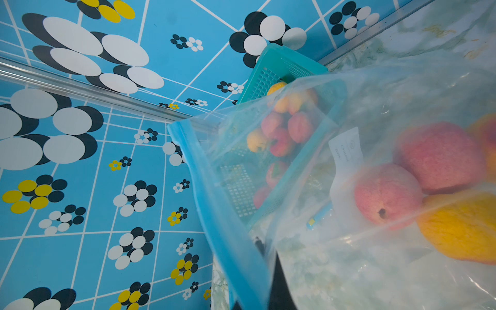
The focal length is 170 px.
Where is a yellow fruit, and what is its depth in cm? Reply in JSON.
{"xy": [457, 224], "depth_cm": 19.6}
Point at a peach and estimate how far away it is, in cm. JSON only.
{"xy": [436, 151], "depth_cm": 20.5}
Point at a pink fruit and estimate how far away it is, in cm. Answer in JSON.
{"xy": [388, 192], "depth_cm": 23.2}
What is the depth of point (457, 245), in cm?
19.9
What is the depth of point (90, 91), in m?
0.521
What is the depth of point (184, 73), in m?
0.486
